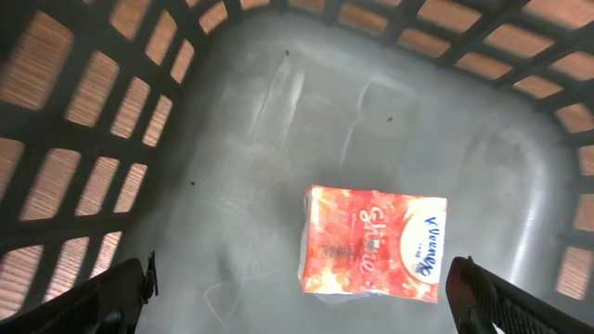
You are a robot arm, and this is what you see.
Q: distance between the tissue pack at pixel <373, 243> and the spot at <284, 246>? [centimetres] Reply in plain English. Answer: Between the tissue pack at pixel <373, 243> and the spot at <284, 246>, the distance is 5.4 centimetres.
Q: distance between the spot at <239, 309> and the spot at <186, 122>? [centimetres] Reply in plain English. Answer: Between the spot at <239, 309> and the spot at <186, 122>, the distance is 11.4 centimetres.
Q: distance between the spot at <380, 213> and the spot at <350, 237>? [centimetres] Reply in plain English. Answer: Between the spot at <380, 213> and the spot at <350, 237>, the distance is 1.9 centimetres.
